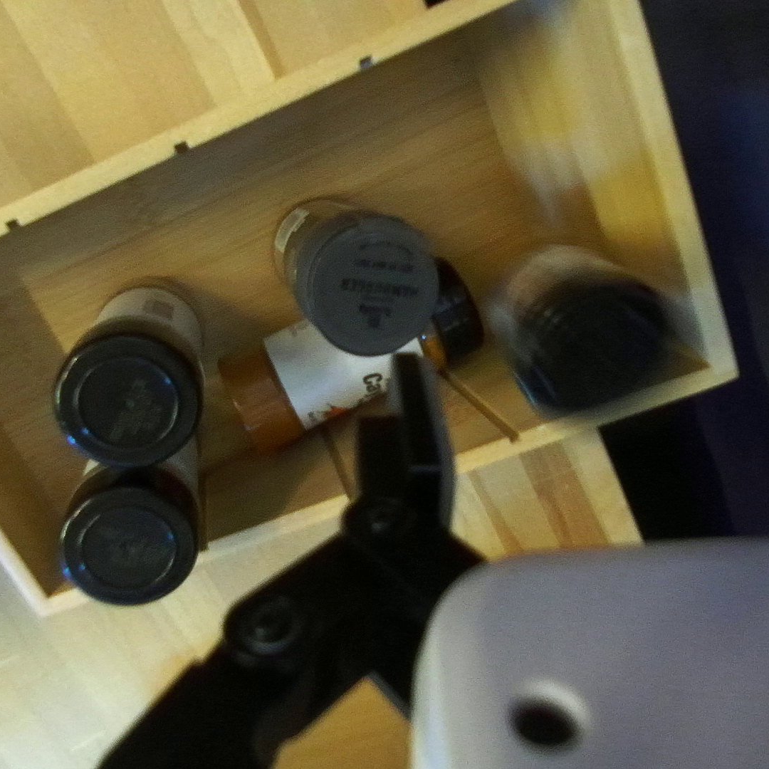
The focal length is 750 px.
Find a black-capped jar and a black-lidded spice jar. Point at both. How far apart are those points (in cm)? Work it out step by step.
Black-capped jar: pixel (133, 524), depth ≈ 23.8 cm
Black-lidded spice jar: pixel (129, 383), depth ≈ 22.6 cm
Gap across the image ≈ 4.5 cm
Depth gap = 23.8 - 22.6 = 1.2 cm
Straight-line distance = √(gap across the image² + depth gap²) = √(4.5² + 1.2²) = 4.7 cm
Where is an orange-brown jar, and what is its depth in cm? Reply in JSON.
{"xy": [295, 380], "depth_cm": 30.4}
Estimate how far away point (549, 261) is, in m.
0.266
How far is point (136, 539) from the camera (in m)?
0.240
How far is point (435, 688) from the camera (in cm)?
8.0
